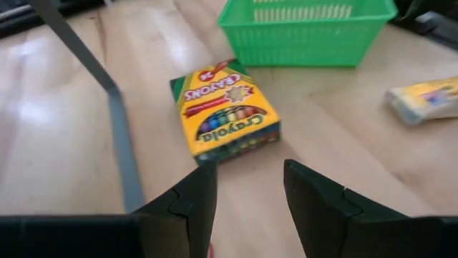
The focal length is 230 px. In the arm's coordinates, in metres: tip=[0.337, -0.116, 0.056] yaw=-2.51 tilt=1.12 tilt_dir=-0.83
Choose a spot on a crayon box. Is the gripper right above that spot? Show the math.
Crayon box: at (225, 107)
Where the gripper would land: (267, 223)
Gap right in the picture ≈ -0.022 m
Gap up in the picture ≈ 0.085 m
Picture right, in the arm's axes = (cos(yaw), sin(yaw)) = (cos(-2.51), sin(-2.51)) = (-0.807, -0.590)
Picture up, in the arm's axes = (-sin(yaw), cos(yaw)) = (0.590, -0.807)
Move = gap right · picture right + gap up · picture up = -0.022 · (-0.807, -0.590) + 0.085 · (0.590, -0.807) = (0.068, -0.056) m
New position = tip + move = (0.337, -0.116) + (0.068, -0.056) = (0.405, -0.172) m
Length of the move = √(0.068² + (-0.056)²) = 0.088 m
Lined up (within 0.02 m)? 0.088 ≥ 0.02, so no
